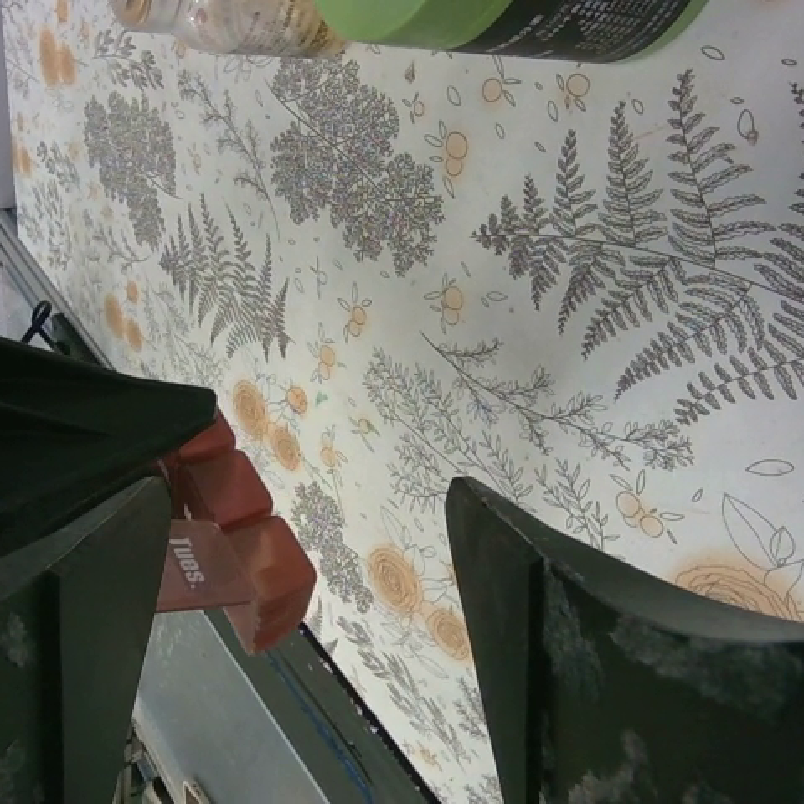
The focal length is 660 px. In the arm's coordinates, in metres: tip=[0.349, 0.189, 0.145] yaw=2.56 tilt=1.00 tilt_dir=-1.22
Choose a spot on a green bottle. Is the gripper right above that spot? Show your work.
Green bottle: at (536, 29)
Spot straight below the gripper: (610, 378)
Offset right in the picture ~ 0.004 m
Offset up in the picture ~ 0.100 m
Picture right, in the arm's axes = (cos(yaw), sin(yaw)) = (cos(2.56), sin(2.56)) = (-0.836, 0.549)
Picture up, in the arm's axes = (-sin(yaw), cos(yaw)) = (-0.549, -0.836)
Move = offset right * picture right + offset up * picture up = 0.004 * (-0.836, 0.549) + 0.100 * (-0.549, -0.836) = (-0.058, -0.081) m
Target = tip + move = (0.349, 0.189) + (-0.058, -0.081) = (0.291, 0.108) m
Length of the move = sqrt((-0.058)**2 + (-0.081)**2) = 0.100 m
Lined up (within 0.02 m)? 0.100 >= 0.02, so no
